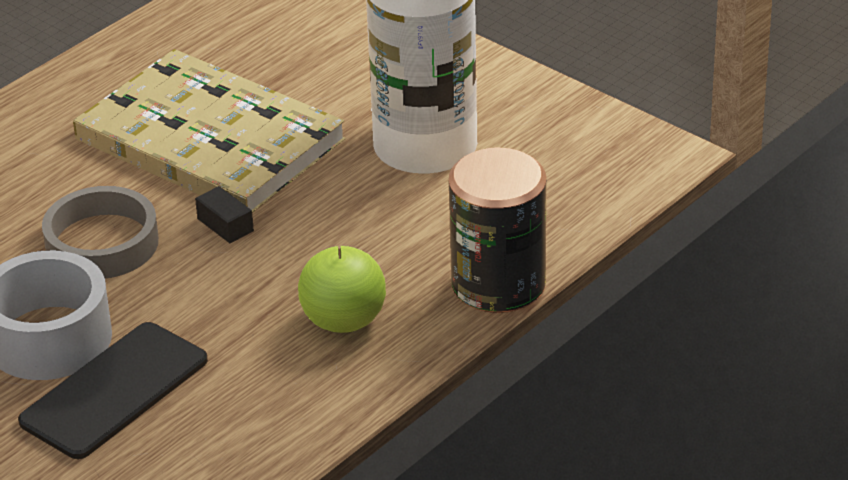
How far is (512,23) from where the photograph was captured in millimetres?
3838

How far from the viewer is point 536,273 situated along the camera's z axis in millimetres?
1875

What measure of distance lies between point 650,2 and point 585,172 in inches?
74.38

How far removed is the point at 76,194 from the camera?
78.00 inches

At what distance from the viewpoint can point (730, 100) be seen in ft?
10.974

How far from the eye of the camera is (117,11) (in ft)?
12.780

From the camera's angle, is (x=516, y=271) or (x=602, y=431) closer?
(x=602, y=431)

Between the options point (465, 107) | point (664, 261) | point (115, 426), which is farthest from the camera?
point (465, 107)

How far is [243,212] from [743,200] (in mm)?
698

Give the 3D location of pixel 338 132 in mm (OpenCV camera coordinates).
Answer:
(-72, -91, 2063)

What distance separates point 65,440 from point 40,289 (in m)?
0.165

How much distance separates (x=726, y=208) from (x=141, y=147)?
0.814 meters

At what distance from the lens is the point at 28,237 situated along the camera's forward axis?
77.86 inches

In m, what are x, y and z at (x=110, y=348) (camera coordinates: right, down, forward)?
(-0.238, 0.082, 1.854)

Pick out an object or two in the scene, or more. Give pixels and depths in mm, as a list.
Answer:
- book (209, 129): 2055 mm

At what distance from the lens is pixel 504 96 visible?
211.5 centimetres

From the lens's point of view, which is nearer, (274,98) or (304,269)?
(304,269)

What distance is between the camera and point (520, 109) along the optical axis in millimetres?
2099
